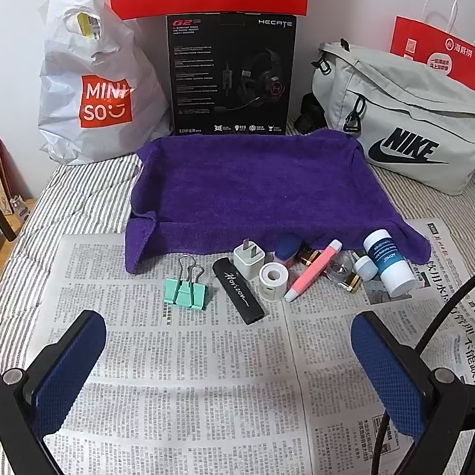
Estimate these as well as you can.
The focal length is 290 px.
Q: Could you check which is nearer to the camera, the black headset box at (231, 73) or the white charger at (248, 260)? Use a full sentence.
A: When the black headset box at (231, 73) and the white charger at (248, 260) are compared by distance to the camera, the closer is the white charger.
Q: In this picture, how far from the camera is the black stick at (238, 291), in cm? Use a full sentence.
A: The black stick at (238, 291) lies at roughly 29 centimetres from the camera.
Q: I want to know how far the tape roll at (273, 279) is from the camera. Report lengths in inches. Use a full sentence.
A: The z-distance from the camera to the tape roll at (273, 279) is 11 inches.
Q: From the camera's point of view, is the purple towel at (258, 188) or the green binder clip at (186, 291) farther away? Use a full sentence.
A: In terms of distance to the camera, between the green binder clip at (186, 291) and the purple towel at (258, 188) the larger belongs to the purple towel.
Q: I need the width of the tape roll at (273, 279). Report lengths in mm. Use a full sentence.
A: From the image, the width of the tape roll at (273, 279) is estimated at 29 millimetres.
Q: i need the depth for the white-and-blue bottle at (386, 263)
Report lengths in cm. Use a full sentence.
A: The white-and-blue bottle at (386, 263) sits 29 centimetres from the camera.
